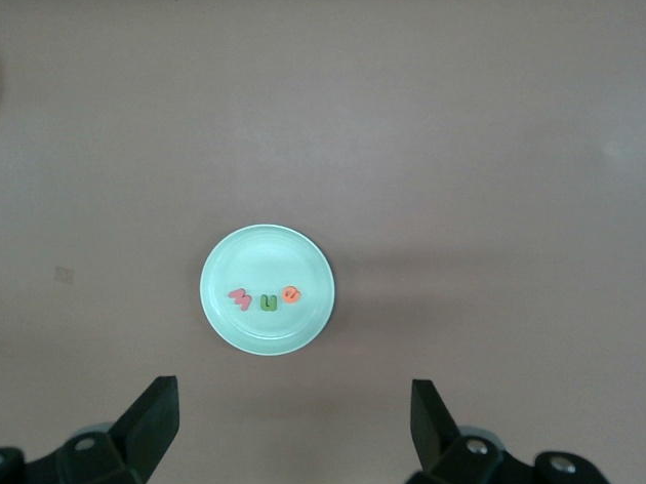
The z-distance from the camera to point x=38, y=240 is 61.3 centimetres.
The image puts point x=116, y=118 at a depth of 58.8 centimetres.
The z-distance from the camera to point x=552, y=320 is 60.8 centimetres.
